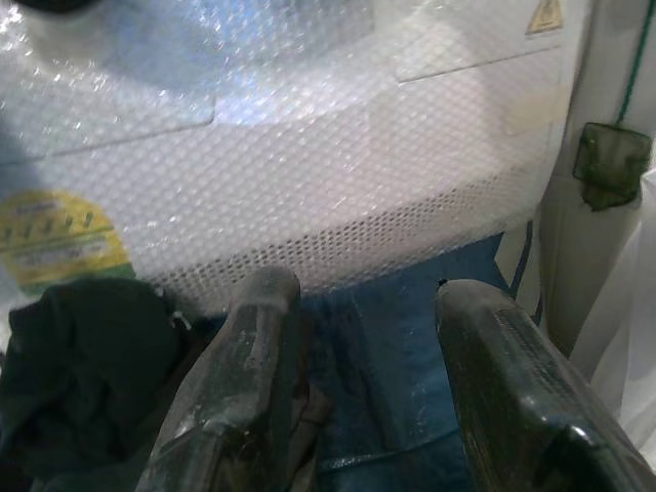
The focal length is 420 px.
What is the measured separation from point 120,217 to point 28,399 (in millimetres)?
131

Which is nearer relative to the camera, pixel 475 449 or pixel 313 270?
pixel 475 449

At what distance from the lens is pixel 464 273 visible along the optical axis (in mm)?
470

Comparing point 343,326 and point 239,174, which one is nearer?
point 239,174

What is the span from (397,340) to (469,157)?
0.20m

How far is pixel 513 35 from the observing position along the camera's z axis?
0.34 m

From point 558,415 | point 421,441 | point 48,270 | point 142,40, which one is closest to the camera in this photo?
point 558,415

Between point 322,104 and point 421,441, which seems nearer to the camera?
point 322,104

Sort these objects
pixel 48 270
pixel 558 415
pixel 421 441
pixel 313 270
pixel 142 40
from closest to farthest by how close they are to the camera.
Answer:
pixel 558 415
pixel 142 40
pixel 48 270
pixel 313 270
pixel 421 441

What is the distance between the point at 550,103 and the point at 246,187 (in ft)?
1.02

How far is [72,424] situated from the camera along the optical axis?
0.907ft

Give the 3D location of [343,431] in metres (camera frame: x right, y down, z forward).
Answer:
(0.014, 0.195, 0.436)

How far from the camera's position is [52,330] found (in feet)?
0.88

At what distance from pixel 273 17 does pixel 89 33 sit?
0.12 metres

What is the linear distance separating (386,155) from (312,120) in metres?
0.07

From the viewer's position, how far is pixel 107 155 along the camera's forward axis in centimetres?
28.5

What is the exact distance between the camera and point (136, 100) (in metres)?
0.28

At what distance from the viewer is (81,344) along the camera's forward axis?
27.1cm

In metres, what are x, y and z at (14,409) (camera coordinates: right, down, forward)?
(-0.198, 0.103, 0.259)

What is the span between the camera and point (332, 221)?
36.4cm

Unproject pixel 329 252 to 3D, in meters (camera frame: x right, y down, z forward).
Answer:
(-0.001, 0.006, 0.383)

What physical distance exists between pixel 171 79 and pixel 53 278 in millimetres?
175

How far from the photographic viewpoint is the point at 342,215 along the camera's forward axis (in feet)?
1.20
